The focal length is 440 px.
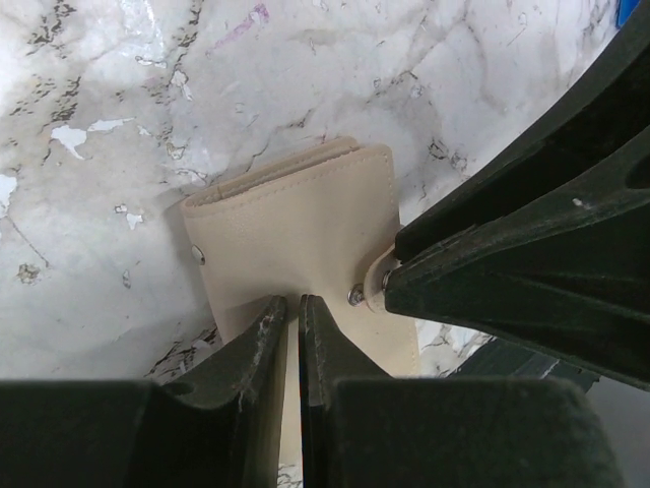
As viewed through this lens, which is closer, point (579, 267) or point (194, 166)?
point (579, 267)

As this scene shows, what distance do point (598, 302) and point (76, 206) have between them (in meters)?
0.141

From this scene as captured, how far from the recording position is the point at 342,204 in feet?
0.495

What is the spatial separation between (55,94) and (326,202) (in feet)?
0.271

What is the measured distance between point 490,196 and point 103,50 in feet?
0.383

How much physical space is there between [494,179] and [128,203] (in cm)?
10.8

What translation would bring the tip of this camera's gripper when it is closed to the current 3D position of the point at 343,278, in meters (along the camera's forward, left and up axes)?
(0.011, -0.016, 0.008)

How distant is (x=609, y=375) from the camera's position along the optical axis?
11.9 centimetres

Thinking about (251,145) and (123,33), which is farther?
(251,145)

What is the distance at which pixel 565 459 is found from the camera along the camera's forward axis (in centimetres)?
3.1

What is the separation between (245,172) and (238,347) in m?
0.070

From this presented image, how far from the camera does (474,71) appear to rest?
20.7 cm

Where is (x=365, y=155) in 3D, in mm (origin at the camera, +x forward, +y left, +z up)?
(152, -14, 31)

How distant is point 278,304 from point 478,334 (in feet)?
0.534

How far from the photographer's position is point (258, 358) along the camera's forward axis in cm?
9.0

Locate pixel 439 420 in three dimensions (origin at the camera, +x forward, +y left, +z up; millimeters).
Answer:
(32, -8, -13)

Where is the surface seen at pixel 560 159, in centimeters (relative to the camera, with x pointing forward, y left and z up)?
(12.1, -6.4, 2.3)

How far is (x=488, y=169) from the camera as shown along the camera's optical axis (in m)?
0.134

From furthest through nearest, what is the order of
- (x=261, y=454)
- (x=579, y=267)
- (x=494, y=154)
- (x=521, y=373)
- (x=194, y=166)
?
(x=521, y=373)
(x=494, y=154)
(x=194, y=166)
(x=579, y=267)
(x=261, y=454)

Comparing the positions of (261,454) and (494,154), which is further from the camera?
(494,154)

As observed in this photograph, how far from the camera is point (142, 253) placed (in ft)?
0.438

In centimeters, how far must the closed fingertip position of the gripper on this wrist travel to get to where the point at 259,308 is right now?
1.3

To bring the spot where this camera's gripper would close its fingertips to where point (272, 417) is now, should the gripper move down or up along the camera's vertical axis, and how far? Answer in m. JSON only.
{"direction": "down", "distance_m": 0.018}

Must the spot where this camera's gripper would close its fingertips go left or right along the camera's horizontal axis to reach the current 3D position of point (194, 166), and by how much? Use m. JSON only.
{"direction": "left", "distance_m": 0.032}

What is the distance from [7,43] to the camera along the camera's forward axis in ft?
0.345

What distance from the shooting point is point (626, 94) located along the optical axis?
0.354 feet

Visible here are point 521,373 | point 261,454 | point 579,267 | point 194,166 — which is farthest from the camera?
point 521,373
